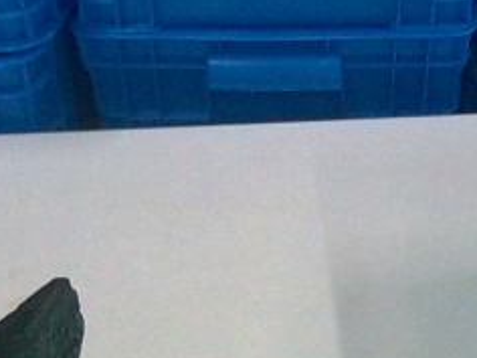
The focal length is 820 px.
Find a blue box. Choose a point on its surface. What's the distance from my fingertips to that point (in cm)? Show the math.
Where the fingertips would meet: pixel (422, 292), depth ≈ 10.0 cm
Blue box: pixel (154, 75), depth ≈ 64.1 cm
Ahead = object depth − fingertip depth = 64.1 − 10.0 = 54.1 cm
Right of the fingertips ≈ -16.3 cm
Down from the fingertips ≈ -4.8 cm
Straight-line distance = √(ahead² + right² + down²) = √(54.1² + (-16.3)² + (-4.8)²) = 56.7 cm
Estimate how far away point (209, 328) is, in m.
0.43
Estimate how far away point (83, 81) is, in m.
0.66
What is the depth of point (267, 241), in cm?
49.3
